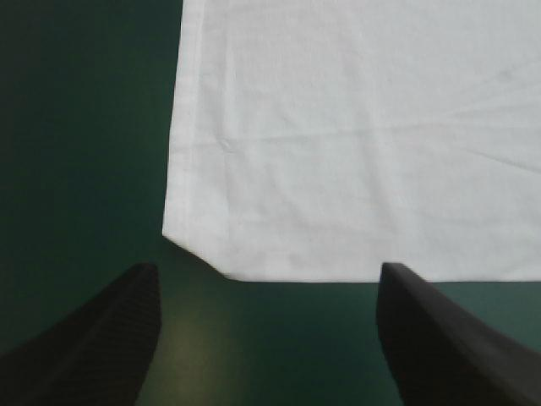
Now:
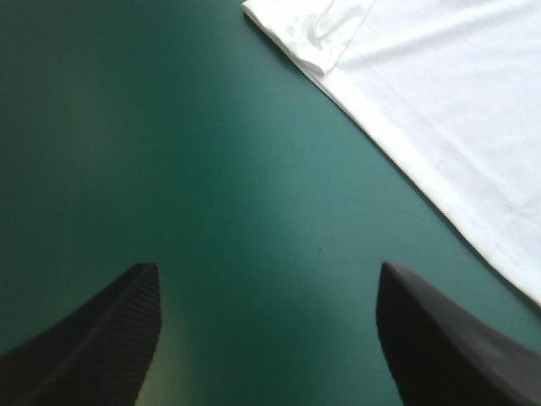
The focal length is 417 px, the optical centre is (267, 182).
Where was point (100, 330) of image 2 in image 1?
on the gripper
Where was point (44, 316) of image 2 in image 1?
hidden
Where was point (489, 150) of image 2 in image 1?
out of view
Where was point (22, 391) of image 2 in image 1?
on the gripper
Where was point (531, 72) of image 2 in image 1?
out of view
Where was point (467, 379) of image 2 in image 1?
on the gripper
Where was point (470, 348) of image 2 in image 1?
on the gripper
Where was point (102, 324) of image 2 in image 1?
on the gripper
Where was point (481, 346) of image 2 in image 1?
on the gripper
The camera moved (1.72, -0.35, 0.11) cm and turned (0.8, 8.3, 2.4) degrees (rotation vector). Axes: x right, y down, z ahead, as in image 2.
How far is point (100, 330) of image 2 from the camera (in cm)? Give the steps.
Match in image 1: it moves with the camera, so can't triangulate
Depth ≈ 8.2 cm
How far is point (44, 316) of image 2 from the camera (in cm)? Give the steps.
Match in image 1: hidden, so can't triangulate
Depth ≈ 33.4 cm
